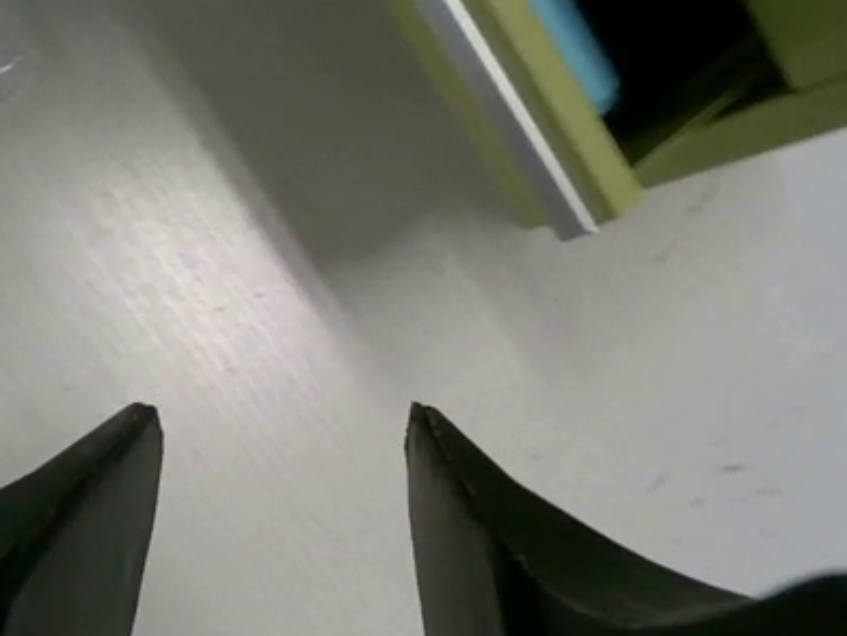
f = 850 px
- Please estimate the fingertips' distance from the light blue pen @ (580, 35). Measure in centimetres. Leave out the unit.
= 17.7
